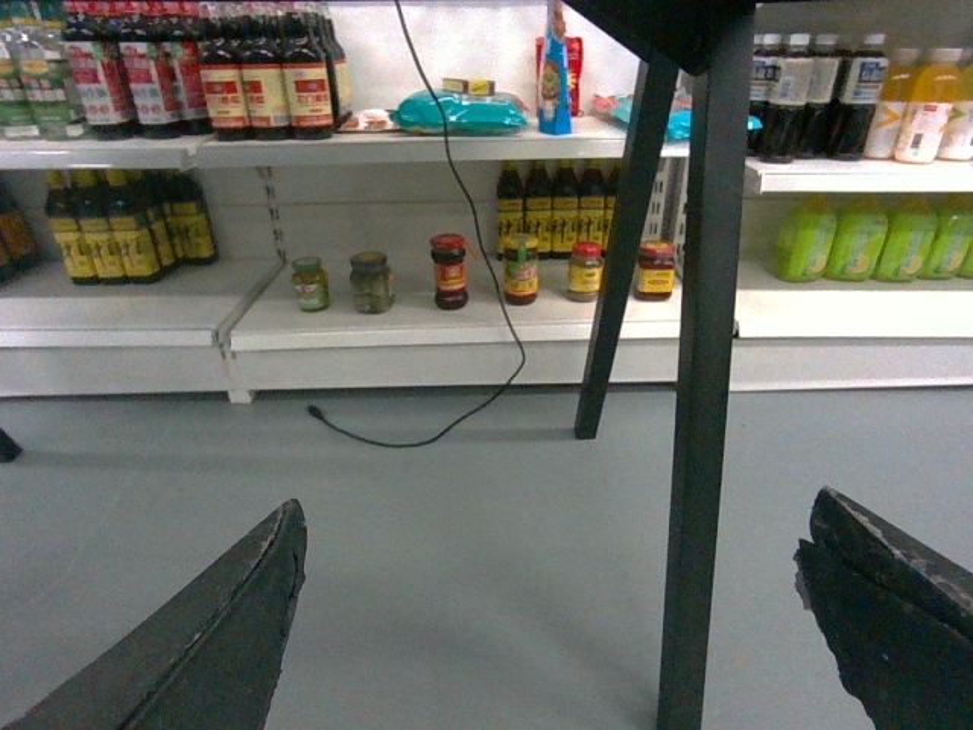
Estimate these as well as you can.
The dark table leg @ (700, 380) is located 17 in from the end effector's fingertips.
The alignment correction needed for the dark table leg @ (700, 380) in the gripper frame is 6 in right and 7 in down.
